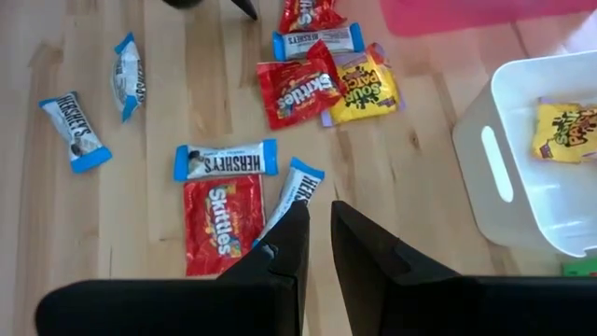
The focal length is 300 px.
Operator: With col = 1 - int(2 * x / width), which index would the white bin seen at x=523, y=219 get, column 1 or column 0?
A. column 0
B. column 1
Robot: A
Operator: Which way, right or left in the image, would the yellow Sour Patch packet seen at x=564, y=140 be shoved if the red packet seen at x=225, y=220 were pushed straight into it?
A. right
B. left
Robot: A
Operator: If this camera image were flipped horizontally twice, which side of the red packet seen at x=225, y=220 would the yellow Sour Patch packet seen at x=564, y=140 be on: left or right?
A. left
B. right
Robot: B
Operator: Which side of the image is free of the white bin seen at x=523, y=219, left or right?
A. right
B. left
Robot: B
